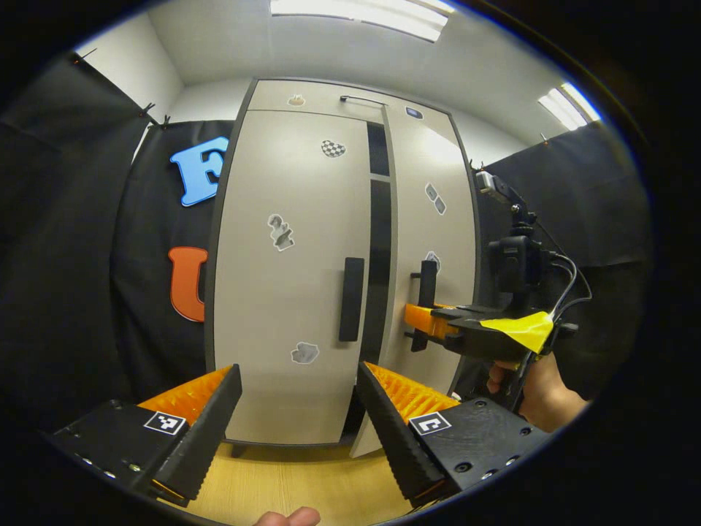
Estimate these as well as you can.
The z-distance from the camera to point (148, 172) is 0.557 meters.
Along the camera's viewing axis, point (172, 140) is 0.608 meters out.
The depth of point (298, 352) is 0.354 meters.
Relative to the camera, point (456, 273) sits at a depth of 0.410 meters.
